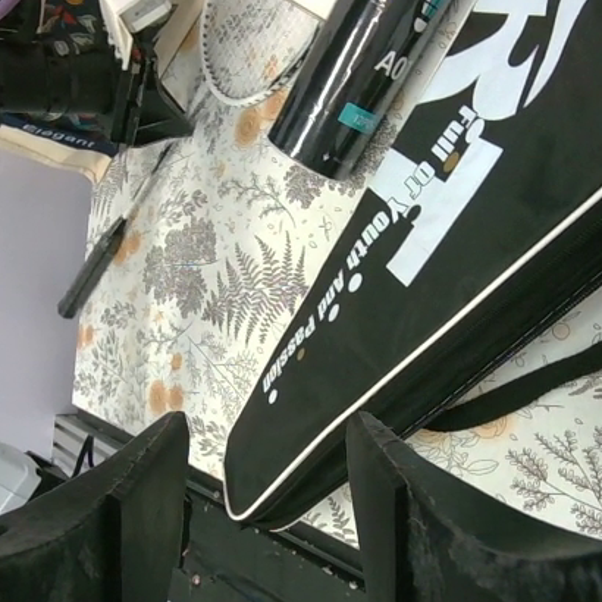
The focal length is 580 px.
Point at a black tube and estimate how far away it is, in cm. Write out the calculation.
Pixel: (370, 43)
Opposite edges: (315, 44), (397, 89)
Size in pixels = √((397 - 315)² + (89 - 44)²) = 94 px
True size ≈ 6.3 cm
Depth = focal length × true size / size in pixels = 580 × 6.3 / 94 = 38.9 cm
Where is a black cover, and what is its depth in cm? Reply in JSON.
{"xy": [573, 122], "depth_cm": 25.1}
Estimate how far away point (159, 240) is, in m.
0.665
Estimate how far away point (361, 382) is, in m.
0.321
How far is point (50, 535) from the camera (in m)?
0.070
